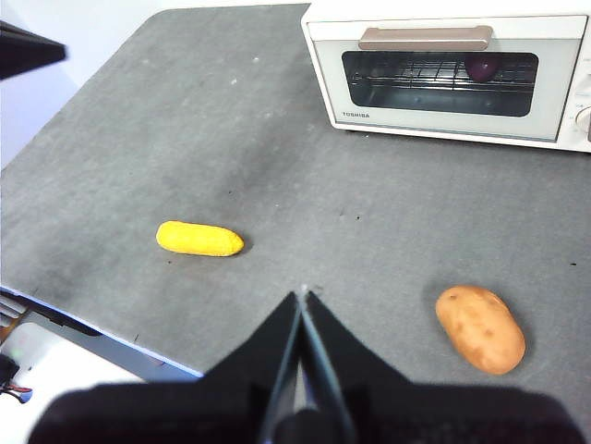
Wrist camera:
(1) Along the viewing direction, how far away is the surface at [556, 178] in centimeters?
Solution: 51 centimetres
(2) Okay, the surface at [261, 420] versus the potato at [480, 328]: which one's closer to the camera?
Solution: the surface at [261, 420]
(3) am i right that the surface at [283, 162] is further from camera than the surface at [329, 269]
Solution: yes
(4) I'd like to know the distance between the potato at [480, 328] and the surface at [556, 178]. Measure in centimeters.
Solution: 24 centimetres
